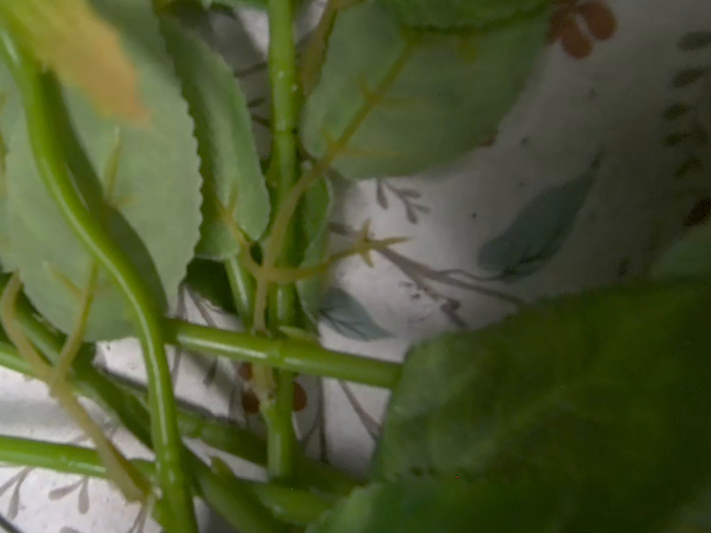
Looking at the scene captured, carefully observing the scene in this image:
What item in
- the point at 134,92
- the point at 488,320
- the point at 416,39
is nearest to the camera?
the point at 134,92

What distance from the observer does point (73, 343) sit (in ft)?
0.248

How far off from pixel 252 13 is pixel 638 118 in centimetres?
8.3

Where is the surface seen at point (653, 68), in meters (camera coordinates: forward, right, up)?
(0.120, 0.057, 0.037)

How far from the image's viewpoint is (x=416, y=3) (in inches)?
3.51

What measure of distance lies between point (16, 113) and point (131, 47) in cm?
2.3

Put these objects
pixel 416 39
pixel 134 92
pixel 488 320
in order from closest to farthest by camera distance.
pixel 134 92 → pixel 416 39 → pixel 488 320

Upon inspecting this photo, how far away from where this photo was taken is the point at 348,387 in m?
0.107

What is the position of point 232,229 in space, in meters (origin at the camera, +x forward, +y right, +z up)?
(0.083, -0.023, 0.006)

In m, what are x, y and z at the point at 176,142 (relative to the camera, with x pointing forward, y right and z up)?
(0.073, -0.030, 0.020)

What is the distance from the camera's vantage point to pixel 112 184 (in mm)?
73

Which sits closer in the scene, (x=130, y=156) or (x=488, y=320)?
(x=130, y=156)

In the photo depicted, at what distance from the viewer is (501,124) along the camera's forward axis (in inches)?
4.45

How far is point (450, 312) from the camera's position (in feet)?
0.366

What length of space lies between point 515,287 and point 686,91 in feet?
0.161

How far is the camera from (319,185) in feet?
0.306

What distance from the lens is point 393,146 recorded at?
0.310ft

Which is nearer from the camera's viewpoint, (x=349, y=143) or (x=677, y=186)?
(x=349, y=143)

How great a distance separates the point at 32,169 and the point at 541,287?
0.105 meters

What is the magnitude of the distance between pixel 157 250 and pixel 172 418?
0.095 feet

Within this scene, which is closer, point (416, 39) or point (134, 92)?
point (134, 92)

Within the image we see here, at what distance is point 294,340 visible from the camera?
0.301 ft

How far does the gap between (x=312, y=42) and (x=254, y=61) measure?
0.012 meters
